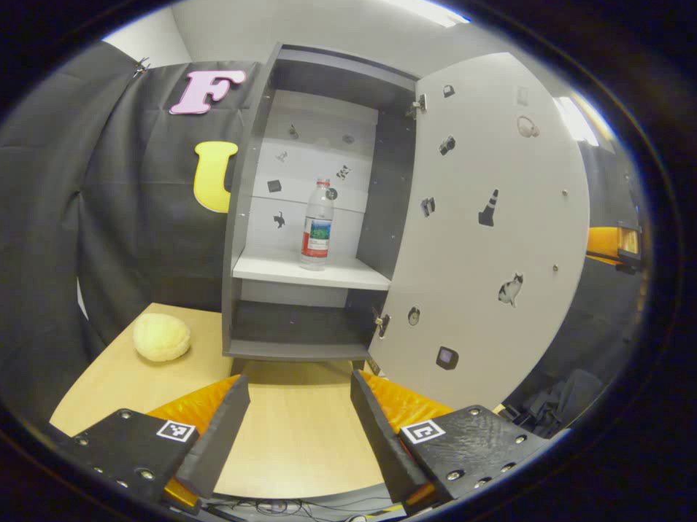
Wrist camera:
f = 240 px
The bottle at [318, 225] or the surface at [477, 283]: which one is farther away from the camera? the bottle at [318, 225]
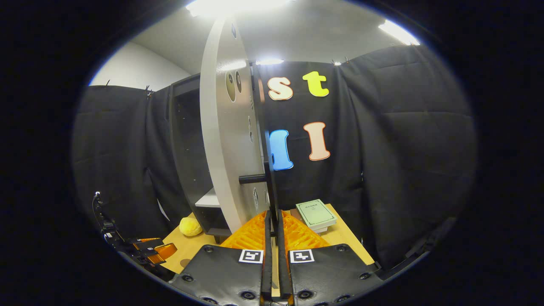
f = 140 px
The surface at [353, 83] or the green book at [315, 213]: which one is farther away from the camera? the surface at [353, 83]
